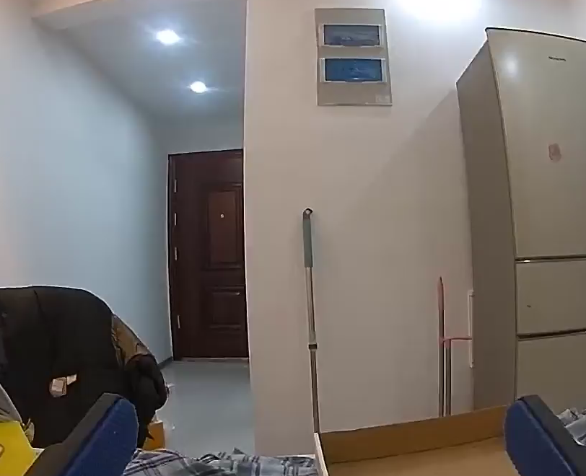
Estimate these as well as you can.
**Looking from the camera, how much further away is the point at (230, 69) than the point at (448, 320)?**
1.51 meters

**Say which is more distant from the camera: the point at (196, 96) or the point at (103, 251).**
the point at (196, 96)

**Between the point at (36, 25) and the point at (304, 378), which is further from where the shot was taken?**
the point at (36, 25)

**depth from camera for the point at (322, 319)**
1.78 meters

